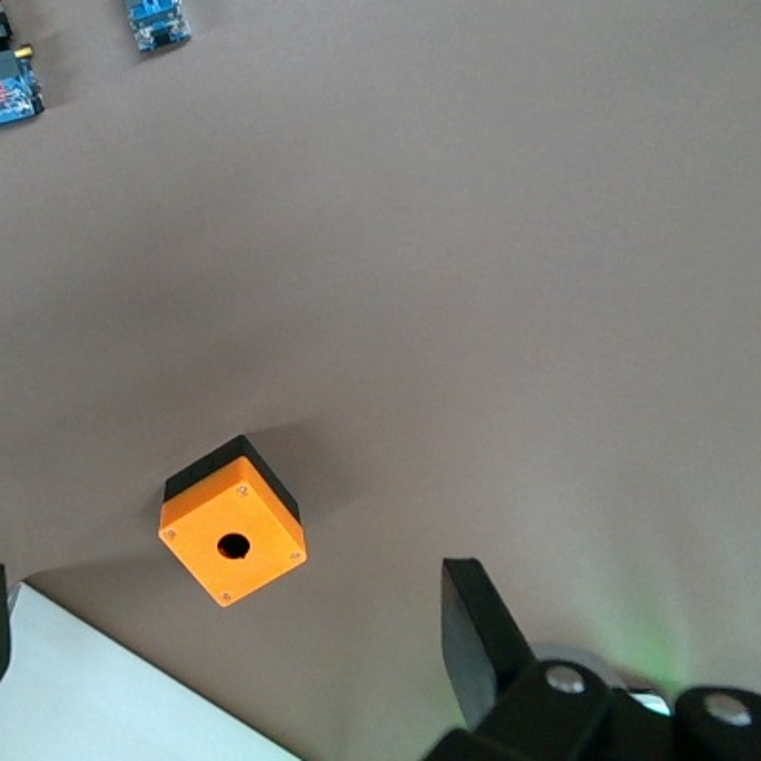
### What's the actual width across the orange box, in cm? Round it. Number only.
9

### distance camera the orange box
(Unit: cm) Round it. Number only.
49

